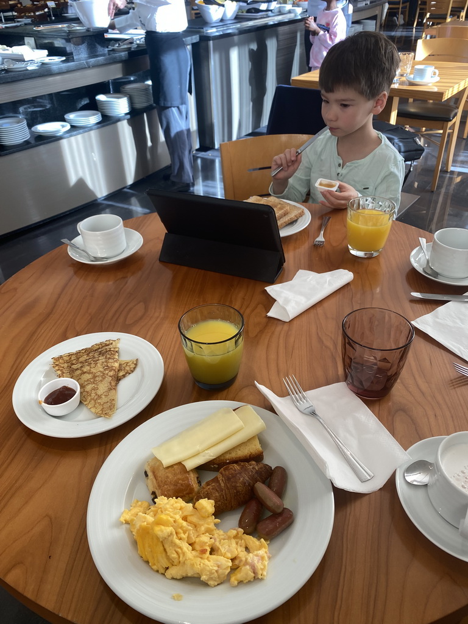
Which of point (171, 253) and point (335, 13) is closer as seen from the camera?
point (171, 253)

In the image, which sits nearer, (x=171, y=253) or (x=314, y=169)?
(x=171, y=253)

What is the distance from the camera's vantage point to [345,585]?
576 mm

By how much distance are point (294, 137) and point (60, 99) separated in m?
2.56

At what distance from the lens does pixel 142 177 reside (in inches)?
164

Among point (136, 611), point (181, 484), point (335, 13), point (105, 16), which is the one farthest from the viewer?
point (335, 13)

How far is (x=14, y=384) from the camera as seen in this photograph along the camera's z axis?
91cm

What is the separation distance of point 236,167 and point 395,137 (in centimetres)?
153

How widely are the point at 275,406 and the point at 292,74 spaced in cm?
610

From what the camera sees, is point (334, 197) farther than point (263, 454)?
Yes

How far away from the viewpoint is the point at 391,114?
136 inches

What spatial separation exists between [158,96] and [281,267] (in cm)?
303

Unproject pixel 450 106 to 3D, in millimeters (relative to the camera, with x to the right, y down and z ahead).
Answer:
(1838, -1750, 3693)

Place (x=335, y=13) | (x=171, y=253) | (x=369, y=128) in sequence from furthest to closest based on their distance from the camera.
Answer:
(x=335, y=13)
(x=369, y=128)
(x=171, y=253)

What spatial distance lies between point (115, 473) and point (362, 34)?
1695 mm

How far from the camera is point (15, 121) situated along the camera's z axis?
10.3 feet

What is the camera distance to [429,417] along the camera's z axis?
80 cm

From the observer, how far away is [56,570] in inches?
23.7

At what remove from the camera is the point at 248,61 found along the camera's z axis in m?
4.79

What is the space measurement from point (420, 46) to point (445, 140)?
1.36m

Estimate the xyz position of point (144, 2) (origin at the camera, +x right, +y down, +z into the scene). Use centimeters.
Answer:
(-70, -242, 339)

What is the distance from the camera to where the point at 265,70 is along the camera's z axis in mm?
5141

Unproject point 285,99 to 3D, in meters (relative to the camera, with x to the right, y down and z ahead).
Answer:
(0.29, -1.21, 2.46)
